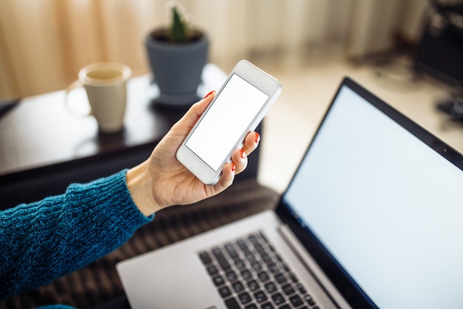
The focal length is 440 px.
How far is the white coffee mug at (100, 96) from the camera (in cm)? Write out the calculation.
Edge pixels: (103, 62), (103, 132)
True size ≈ 12.2 cm
Size in the image = 132 - 62 = 70 px
Depth = focal length · true size / size in the image = 440 · 12.2 / 70 = 76.7 cm
